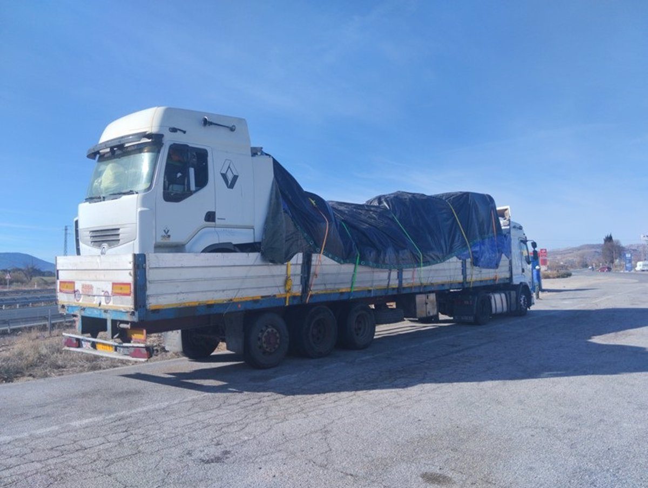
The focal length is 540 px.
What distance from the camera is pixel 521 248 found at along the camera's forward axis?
19281mm

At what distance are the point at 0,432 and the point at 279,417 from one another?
10.1 feet

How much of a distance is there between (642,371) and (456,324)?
7618mm

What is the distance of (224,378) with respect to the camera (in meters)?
8.62

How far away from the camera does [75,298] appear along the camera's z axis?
27.7 ft

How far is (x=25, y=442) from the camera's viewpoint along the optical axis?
220 inches

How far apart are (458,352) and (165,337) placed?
562 centimetres

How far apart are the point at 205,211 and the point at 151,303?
1.91 meters

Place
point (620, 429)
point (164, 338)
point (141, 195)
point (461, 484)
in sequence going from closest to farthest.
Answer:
point (461, 484) < point (620, 429) < point (141, 195) < point (164, 338)

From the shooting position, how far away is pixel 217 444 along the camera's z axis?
214 inches

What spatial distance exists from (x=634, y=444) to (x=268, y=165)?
6822 mm

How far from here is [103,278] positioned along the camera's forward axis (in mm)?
7746

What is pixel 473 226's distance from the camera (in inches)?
616

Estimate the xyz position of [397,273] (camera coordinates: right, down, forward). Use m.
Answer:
(1.65, 0.66, 12.19)

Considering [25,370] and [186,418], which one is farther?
[25,370]

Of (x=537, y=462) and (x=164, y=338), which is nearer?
(x=537, y=462)

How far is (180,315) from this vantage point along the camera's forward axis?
25.0 feet

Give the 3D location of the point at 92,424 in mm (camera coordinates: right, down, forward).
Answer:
(-2644, 2058, 6176)

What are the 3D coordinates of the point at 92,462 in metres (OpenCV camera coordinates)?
(-2.12, 2.01, 4.95)

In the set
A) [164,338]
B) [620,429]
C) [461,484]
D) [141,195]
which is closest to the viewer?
[461,484]

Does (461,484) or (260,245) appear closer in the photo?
(461,484)

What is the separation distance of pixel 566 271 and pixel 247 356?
7473 centimetres

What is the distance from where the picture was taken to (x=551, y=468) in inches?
187
